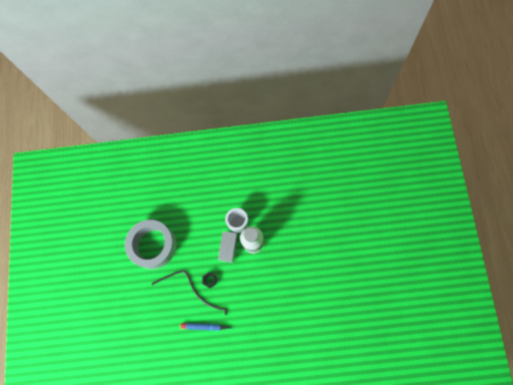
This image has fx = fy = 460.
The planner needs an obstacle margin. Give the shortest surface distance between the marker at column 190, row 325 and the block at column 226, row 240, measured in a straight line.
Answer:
roughly 139 millimeters
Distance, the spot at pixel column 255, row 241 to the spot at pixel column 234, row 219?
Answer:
roughly 124 millimeters
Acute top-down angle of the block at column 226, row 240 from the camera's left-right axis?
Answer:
roughly 81°
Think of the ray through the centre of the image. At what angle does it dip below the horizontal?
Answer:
roughly 74°
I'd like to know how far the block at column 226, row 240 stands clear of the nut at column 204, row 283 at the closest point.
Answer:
roughly 34 millimeters
